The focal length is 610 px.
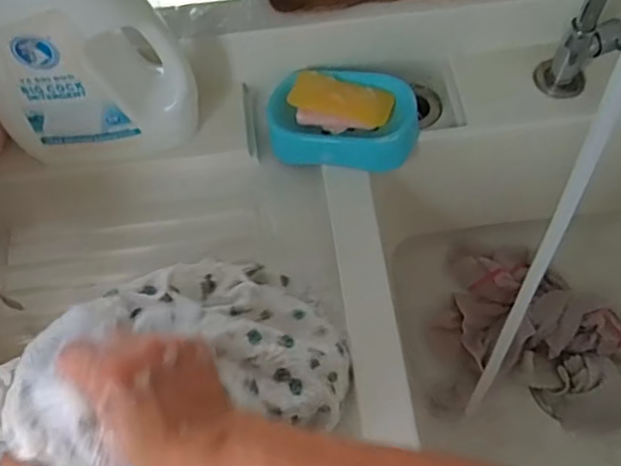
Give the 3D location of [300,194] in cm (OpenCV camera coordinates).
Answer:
(-1.0, -3.7, 58.4)

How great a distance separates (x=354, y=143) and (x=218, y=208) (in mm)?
146

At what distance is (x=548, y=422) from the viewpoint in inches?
25.51

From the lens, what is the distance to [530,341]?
26.21 inches

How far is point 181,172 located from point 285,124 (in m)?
0.113

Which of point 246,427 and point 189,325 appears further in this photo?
point 189,325

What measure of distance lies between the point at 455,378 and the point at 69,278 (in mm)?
416

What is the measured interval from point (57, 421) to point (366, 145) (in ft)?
1.146

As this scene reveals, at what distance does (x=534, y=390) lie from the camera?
0.662 m

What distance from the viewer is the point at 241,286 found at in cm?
48.2

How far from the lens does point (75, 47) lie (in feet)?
1.527

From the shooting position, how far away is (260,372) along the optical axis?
0.457m

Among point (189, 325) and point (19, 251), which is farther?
point (19, 251)

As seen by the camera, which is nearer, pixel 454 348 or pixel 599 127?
pixel 599 127

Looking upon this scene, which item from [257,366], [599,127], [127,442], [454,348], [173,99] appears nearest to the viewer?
[127,442]

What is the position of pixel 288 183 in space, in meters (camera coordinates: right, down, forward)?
(-0.022, -0.048, 0.596)

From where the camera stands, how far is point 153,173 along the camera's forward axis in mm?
599

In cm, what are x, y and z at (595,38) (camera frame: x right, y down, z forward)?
(26.5, -18.1, 56.3)

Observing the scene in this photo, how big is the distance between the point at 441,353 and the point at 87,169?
42.2 centimetres

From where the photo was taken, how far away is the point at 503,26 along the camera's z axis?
619 mm

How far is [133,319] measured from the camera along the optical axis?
0.422m

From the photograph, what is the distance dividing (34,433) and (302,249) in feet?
0.933

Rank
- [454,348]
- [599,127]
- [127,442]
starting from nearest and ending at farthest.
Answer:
[127,442]
[599,127]
[454,348]
